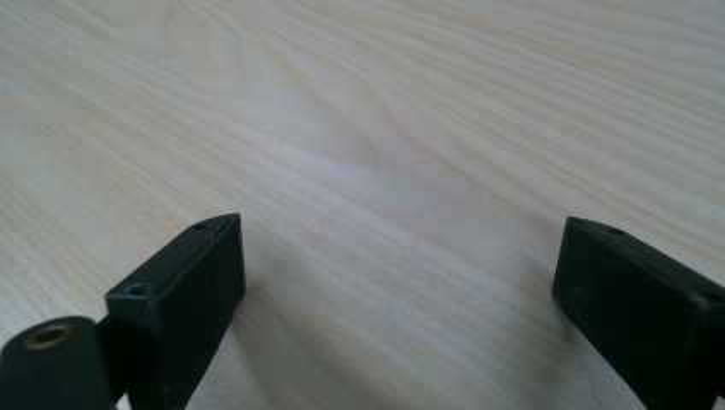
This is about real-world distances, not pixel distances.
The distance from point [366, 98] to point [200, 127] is 59 millimetres.
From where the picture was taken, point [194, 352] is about 65 millimetres away.
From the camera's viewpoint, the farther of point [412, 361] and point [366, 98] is point [366, 98].
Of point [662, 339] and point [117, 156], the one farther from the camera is point [117, 156].
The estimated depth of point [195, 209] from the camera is 114 millimetres.
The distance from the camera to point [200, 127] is 129 millimetres.
